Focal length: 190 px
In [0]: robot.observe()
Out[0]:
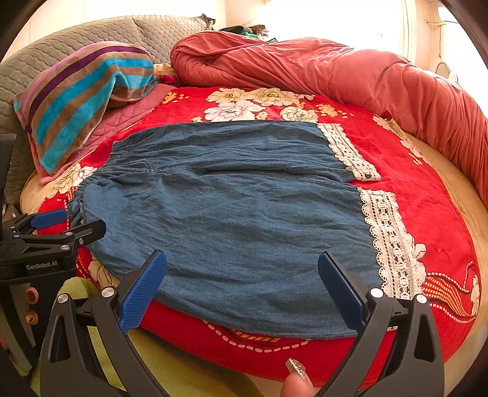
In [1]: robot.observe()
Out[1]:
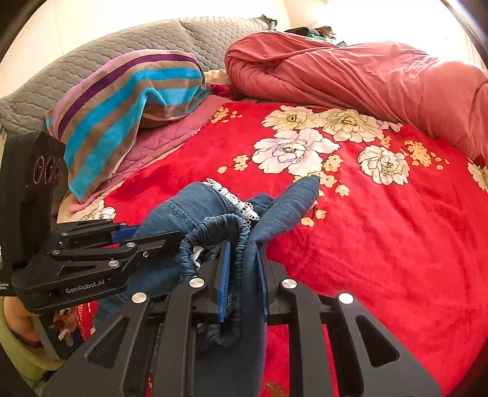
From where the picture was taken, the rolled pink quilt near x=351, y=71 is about 348 mm away.
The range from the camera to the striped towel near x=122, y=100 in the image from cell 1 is 382 mm.
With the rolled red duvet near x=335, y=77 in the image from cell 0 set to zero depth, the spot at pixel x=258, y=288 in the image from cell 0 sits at -325 mm.
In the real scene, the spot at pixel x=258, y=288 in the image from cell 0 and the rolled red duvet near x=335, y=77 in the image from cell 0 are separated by 669 mm, point to point.
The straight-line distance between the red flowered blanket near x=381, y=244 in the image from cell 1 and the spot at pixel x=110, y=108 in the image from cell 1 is 632 mm.
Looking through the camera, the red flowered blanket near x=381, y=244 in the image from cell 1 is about 165 mm away.
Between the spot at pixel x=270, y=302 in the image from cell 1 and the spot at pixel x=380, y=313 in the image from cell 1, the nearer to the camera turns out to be the spot at pixel x=270, y=302 in the image from cell 1.
